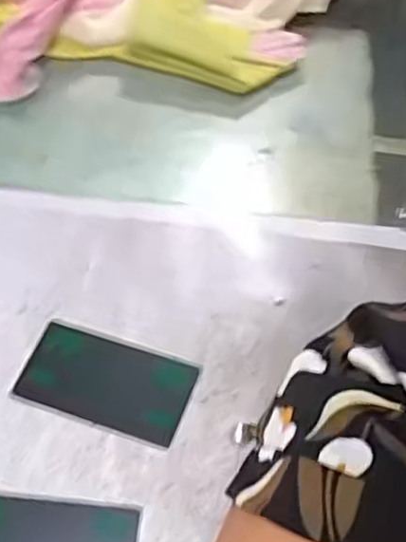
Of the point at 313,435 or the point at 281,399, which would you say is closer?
the point at 313,435

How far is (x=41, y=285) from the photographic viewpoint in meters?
0.391

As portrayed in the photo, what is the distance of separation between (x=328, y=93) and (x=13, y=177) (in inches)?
8.63

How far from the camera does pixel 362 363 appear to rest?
9.57 inches

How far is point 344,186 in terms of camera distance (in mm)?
449

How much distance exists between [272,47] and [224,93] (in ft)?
0.175

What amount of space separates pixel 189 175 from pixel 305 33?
159 mm

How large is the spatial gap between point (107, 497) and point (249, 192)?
0.685ft

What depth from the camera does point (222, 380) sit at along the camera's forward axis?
1.173 ft

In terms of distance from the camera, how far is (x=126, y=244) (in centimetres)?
41.0

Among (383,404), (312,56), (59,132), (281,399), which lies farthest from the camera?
(312,56)

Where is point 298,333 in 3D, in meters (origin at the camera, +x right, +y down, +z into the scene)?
(0.050, 0.033, 0.373)

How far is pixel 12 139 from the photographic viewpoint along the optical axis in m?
0.465

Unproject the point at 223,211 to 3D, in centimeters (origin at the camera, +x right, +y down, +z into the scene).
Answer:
(1.2, -3.5, 43.4)

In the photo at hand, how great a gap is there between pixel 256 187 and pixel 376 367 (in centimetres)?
22.2

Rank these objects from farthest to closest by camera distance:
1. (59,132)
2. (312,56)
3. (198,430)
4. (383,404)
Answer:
(312,56) → (59,132) → (198,430) → (383,404)

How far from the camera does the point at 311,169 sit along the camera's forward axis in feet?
1.494

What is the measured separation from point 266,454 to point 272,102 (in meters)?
0.300

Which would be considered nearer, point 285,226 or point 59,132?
point 285,226

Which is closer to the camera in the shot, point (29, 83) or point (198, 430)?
point (198, 430)

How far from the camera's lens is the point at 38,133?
468 mm

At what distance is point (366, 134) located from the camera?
47.7 centimetres

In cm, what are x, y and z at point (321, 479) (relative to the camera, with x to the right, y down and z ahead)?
(3.8, 6.7, 22.5)
